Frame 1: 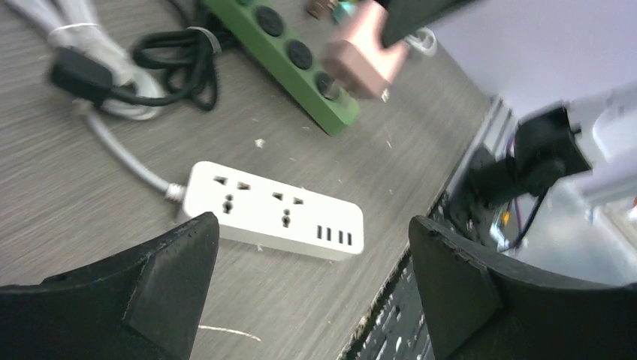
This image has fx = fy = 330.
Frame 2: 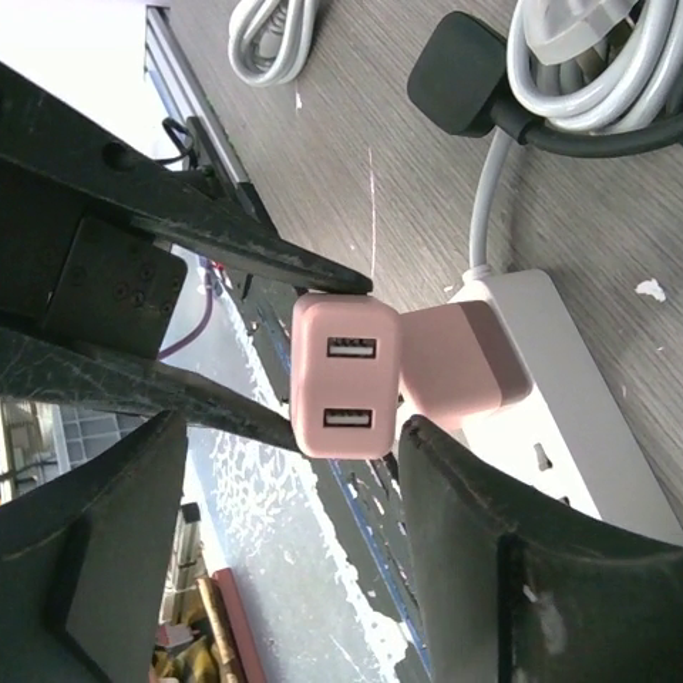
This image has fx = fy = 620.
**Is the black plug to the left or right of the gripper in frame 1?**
left

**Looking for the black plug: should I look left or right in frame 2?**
right

